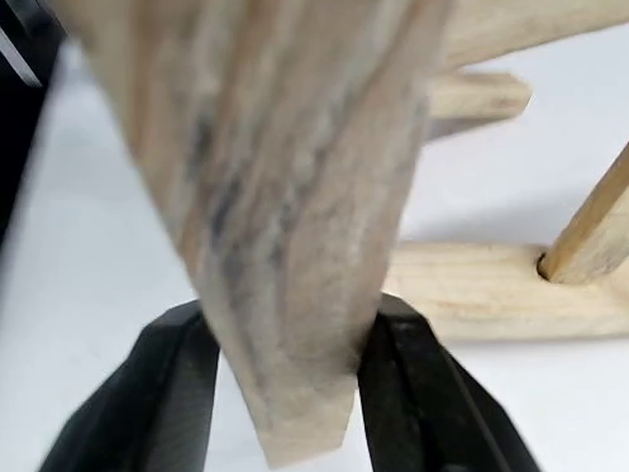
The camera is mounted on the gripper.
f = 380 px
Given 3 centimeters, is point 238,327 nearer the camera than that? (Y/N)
N.
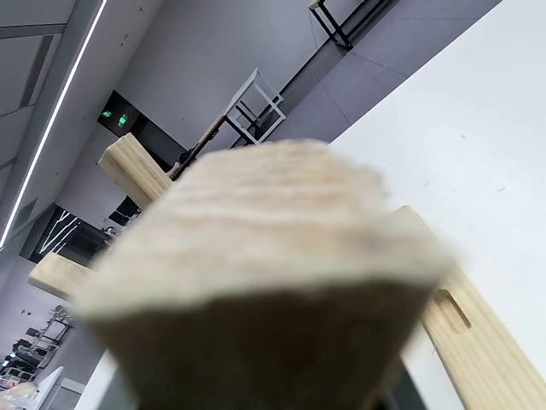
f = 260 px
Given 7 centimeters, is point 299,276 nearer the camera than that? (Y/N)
Y.
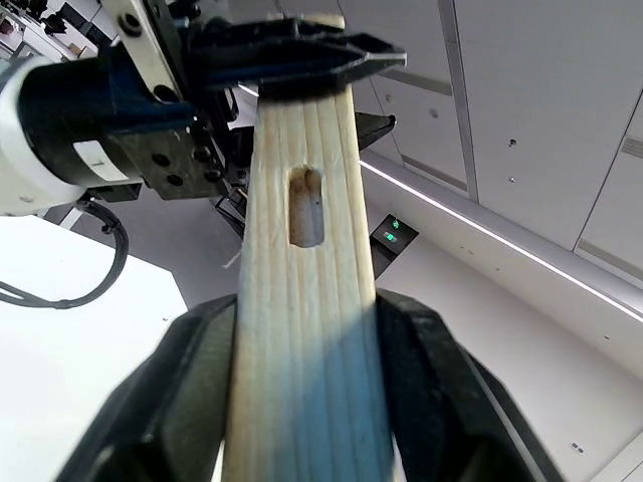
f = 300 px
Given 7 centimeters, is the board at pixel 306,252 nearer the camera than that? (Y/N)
N.
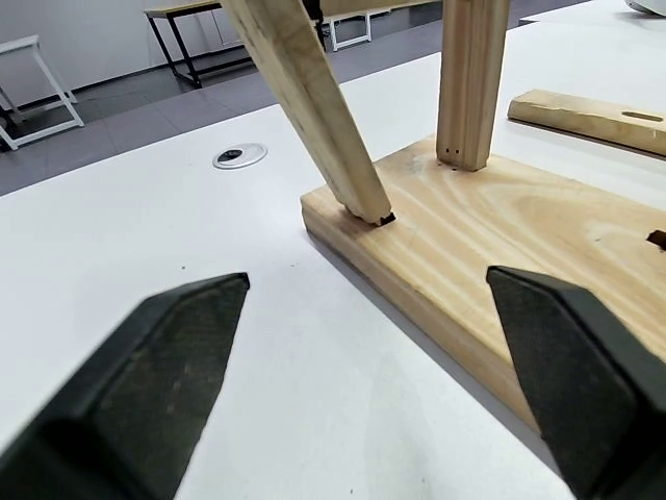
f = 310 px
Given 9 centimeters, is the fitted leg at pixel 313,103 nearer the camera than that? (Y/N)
N.
